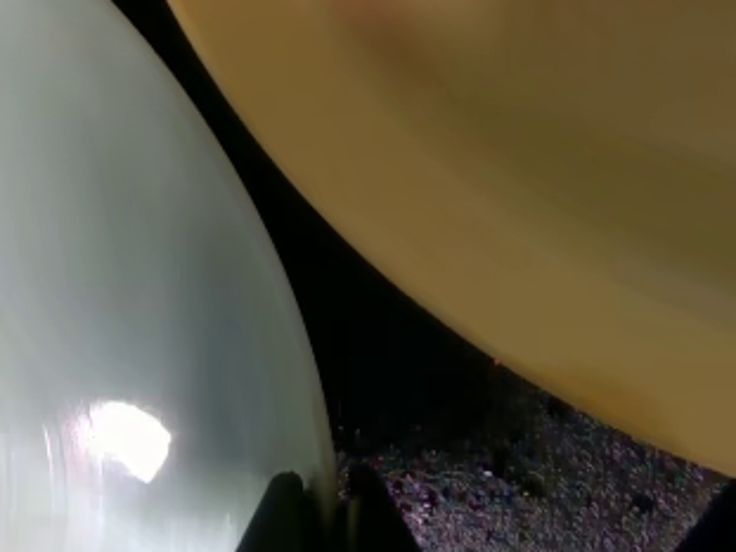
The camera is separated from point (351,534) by 3.0 inches.
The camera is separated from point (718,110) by 3.5 inches.
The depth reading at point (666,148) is 3.5 inches.
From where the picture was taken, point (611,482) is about 4.3 inches away.
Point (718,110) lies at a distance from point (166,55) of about 2.6 inches.
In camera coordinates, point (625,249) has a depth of 3.5 inches.
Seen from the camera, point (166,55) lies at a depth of 3.8 inches.
